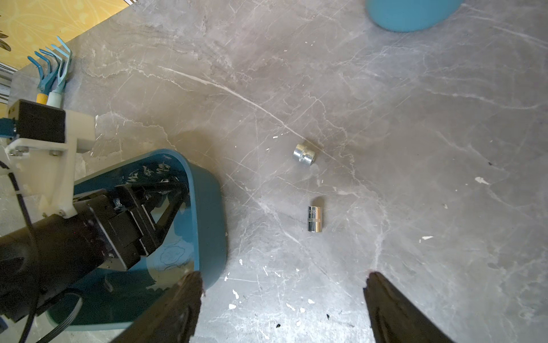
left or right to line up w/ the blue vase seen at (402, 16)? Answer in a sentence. Aligning the TCP with the blue vase seen at (402, 16) requires a shift to the right.
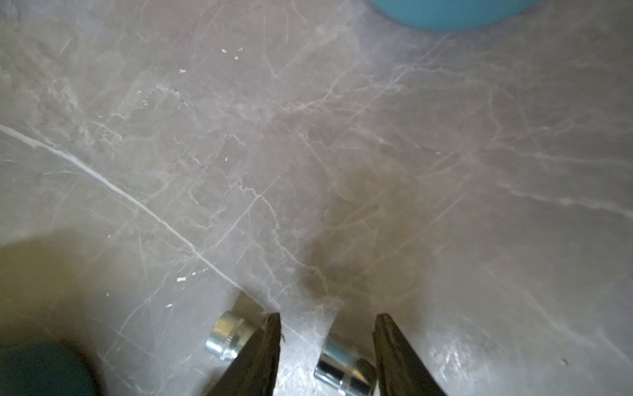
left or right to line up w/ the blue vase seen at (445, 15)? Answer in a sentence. Aligning the TCP with the blue vase seen at (445, 15) requires a shift to the right.
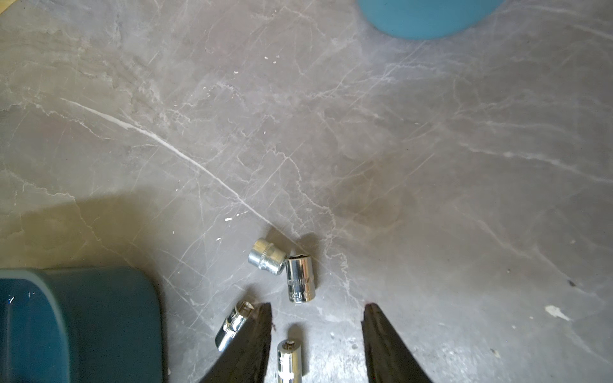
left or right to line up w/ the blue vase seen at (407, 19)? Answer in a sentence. Aligning the TCP with the blue vase seen at (407, 19) requires a shift to the right.
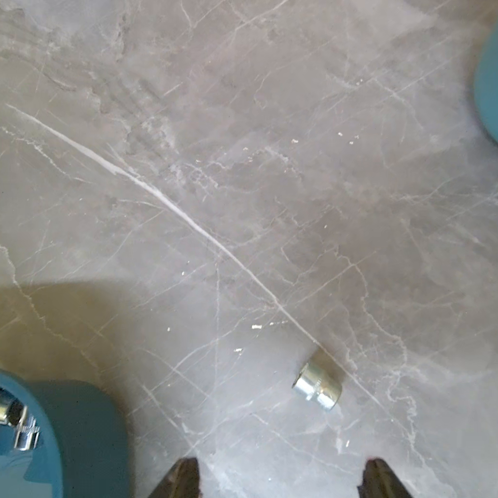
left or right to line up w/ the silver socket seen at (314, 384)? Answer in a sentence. Aligning the TCP with the silver socket seen at (314, 384) requires a shift to the right.
